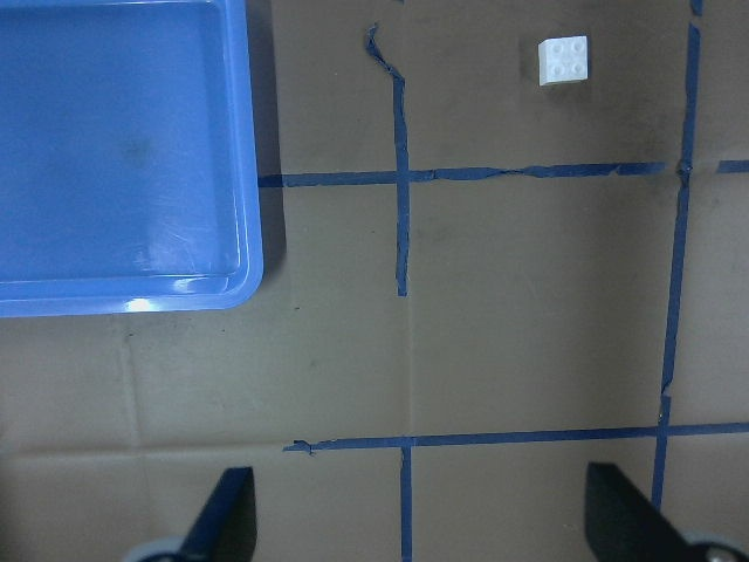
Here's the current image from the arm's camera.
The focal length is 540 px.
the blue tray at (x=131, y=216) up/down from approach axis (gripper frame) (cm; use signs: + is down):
-8.5
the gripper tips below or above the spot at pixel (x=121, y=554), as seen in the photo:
above
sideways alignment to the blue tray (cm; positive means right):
-21.9
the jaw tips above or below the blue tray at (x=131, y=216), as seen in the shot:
below
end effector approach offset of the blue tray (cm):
30.4
